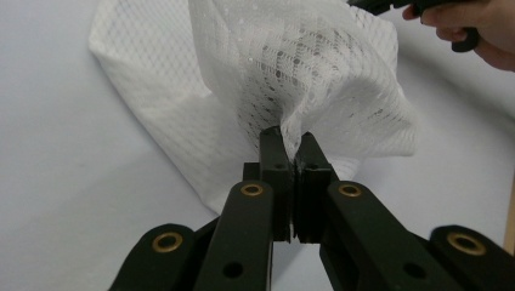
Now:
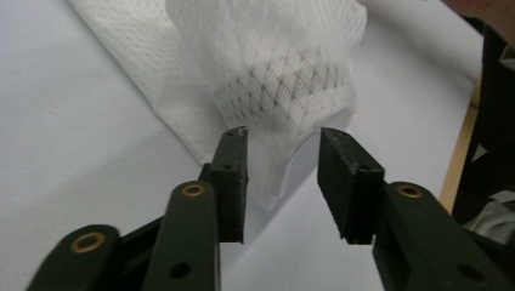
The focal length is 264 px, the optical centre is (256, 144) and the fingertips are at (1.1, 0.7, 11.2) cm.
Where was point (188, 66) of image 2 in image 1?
[230, 146]
